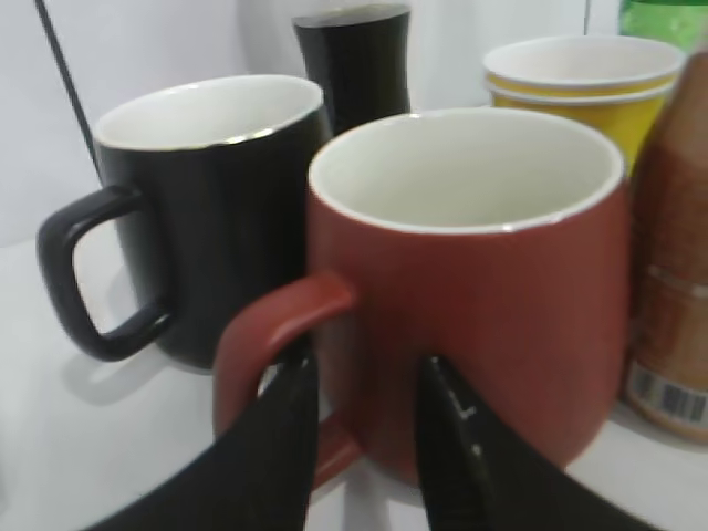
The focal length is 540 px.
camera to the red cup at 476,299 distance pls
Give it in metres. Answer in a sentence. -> In this image, the depth of the red cup at 476,299 is roughly 0.112m.
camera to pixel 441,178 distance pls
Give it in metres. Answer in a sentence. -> In this image, the depth of pixel 441,178 is roughly 0.174m.
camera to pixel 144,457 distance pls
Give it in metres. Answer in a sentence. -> In this image, the depth of pixel 144,457 is roughly 0.172m.
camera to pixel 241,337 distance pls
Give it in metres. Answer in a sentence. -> In this image, the depth of pixel 241,337 is roughly 0.119m.
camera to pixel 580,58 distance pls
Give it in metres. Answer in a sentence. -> In this image, the depth of pixel 580,58 is roughly 0.234m.
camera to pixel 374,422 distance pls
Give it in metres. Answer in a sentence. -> In this image, the depth of pixel 374,422 is roughly 0.140m.
